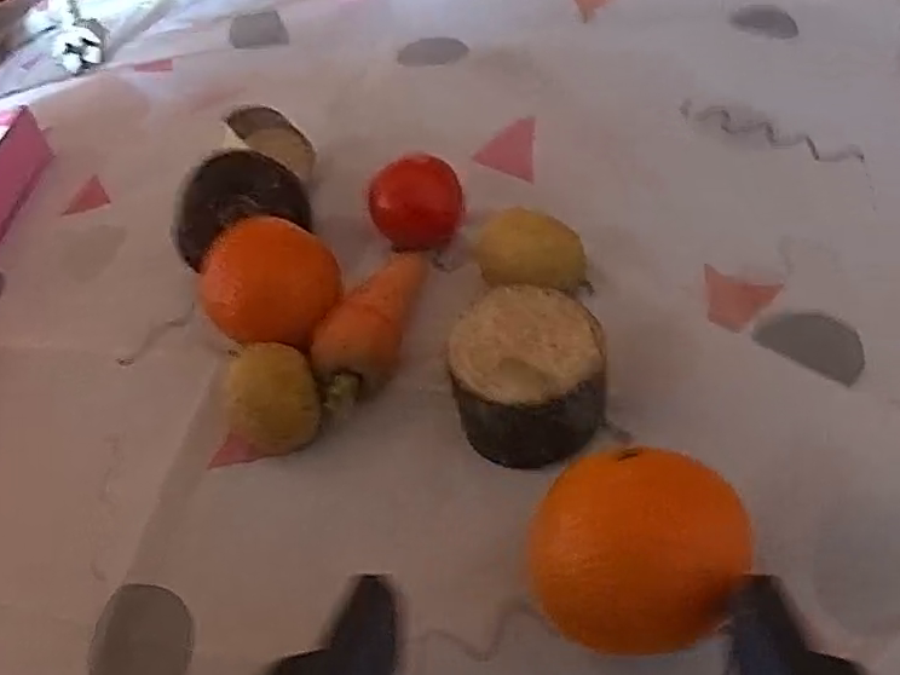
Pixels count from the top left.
Prompt: Does the orange at pixel column 636, row 543 span more than 0.02 m in width? Answer yes or no.
Response: Yes

Prompt: Does the carrot have a width below 0.008 m? Answer yes or no.
Response: No

Prompt: Toward the carrot in the image: is the orange at pixel column 636, row 543 moved up or down?
Response: Up

Prompt: Which direction, right or left, gets the tomato at pixel column 414, row 200 over to the orange at pixel column 636, row 543?
Response: Right

Prompt: Would you say the tomato at pixel column 414, row 200 is closer to the viewer than the orange at pixel column 636, row 543, or farther from the viewer?
Response: Farther

Prompt: Relative to the tomato at pixel column 414, row 200, where is the carrot at pixel column 353, row 347 along the camera's left/right, up/down and forward/back axes? Answer in m.
Response: Left by 0.007 m, down by 0.045 m, back by 0.034 m

